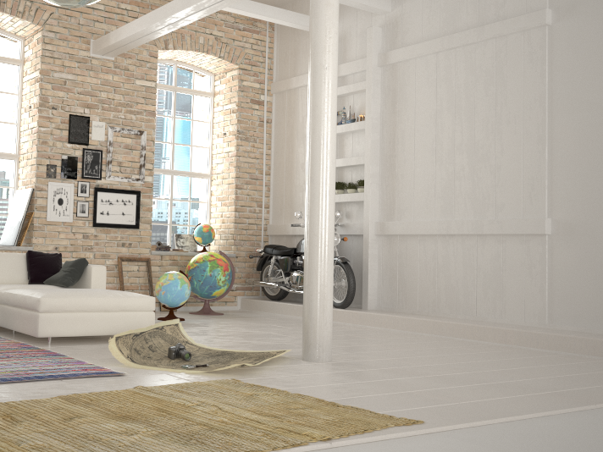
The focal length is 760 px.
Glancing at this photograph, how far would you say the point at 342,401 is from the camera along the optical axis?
4.49 metres

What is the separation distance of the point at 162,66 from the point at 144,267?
3213mm

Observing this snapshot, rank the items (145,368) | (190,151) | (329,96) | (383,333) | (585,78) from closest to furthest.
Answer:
(145,368), (329,96), (585,78), (383,333), (190,151)

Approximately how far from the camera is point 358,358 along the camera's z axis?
6.48 meters

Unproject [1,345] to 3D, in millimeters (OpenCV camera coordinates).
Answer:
(-2497, 1009, 6053)

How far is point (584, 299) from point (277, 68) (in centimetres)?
593

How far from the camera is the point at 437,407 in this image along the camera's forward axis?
4485mm

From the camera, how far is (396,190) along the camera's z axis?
10.00 metres

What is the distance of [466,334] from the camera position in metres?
8.43

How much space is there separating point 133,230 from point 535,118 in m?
5.26

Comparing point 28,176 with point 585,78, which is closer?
point 585,78

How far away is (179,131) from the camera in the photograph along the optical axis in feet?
38.1

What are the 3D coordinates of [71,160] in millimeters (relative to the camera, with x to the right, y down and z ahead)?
(-3028, -866, 9664)

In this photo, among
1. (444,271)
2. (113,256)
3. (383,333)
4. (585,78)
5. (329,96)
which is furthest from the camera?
(113,256)

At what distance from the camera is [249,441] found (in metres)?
3.38

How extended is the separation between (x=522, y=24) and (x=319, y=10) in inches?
132

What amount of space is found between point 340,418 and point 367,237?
20.4ft

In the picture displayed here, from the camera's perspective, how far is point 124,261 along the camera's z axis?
33.3 feet

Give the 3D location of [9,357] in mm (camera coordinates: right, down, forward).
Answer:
(-2166, 989, 5414)

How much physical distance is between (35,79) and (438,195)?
5.34 meters

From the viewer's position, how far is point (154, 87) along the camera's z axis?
10.5 meters

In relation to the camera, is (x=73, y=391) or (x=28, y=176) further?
(x=28, y=176)
